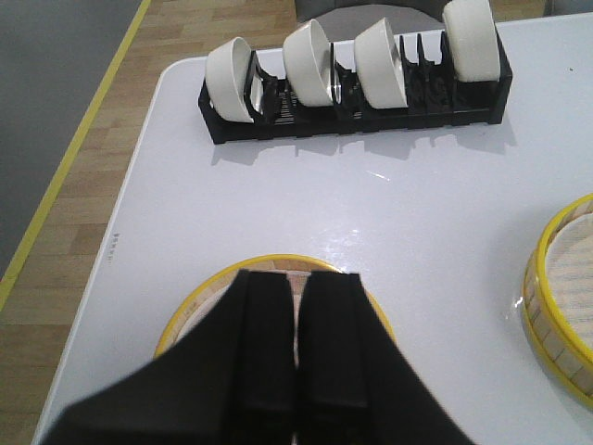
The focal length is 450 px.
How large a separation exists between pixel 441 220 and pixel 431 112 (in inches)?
6.39

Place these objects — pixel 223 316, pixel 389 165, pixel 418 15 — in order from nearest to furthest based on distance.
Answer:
pixel 223 316
pixel 389 165
pixel 418 15

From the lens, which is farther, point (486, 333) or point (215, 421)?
point (486, 333)

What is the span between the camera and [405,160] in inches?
23.69

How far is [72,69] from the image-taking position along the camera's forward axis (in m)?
2.107

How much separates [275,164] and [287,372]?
1.847ft

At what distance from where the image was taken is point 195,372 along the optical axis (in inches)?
2.87

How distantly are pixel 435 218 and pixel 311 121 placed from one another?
220 mm

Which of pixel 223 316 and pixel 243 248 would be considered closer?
pixel 223 316

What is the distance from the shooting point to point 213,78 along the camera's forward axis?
24.05 inches

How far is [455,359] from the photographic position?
17.23 inches

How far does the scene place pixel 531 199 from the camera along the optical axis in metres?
0.534

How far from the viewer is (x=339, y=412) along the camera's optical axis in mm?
70

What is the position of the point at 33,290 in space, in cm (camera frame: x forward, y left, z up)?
(158.3, 91.0, -30.6)

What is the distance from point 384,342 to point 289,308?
22mm

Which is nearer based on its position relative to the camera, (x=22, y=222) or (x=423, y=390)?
(x=423, y=390)

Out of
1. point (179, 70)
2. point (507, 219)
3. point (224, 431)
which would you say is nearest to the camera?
point (224, 431)

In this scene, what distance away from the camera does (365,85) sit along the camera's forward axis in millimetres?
593

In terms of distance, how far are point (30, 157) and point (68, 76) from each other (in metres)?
0.469

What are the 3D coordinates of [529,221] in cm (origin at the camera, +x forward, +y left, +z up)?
(51.7, -26.2, -2.2)

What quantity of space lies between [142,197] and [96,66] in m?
1.928

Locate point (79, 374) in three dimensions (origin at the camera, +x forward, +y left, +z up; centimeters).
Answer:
(48.7, 23.2, -18.3)

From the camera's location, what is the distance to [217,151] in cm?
66.8
